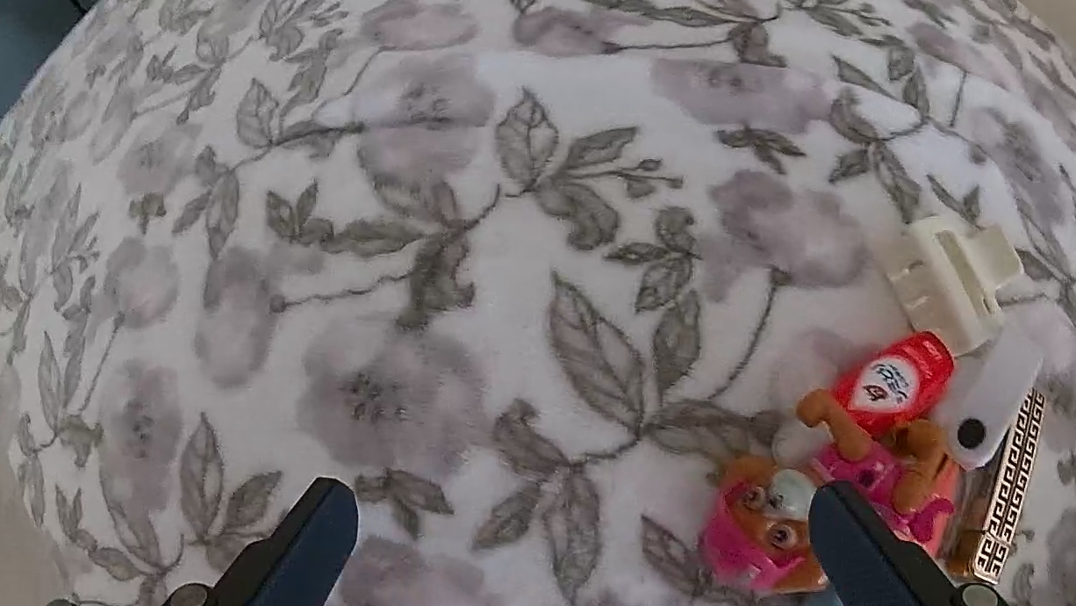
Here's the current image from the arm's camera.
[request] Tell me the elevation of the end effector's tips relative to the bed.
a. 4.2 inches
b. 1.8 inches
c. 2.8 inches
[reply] b.
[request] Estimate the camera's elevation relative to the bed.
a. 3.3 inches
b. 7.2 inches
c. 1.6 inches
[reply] b.
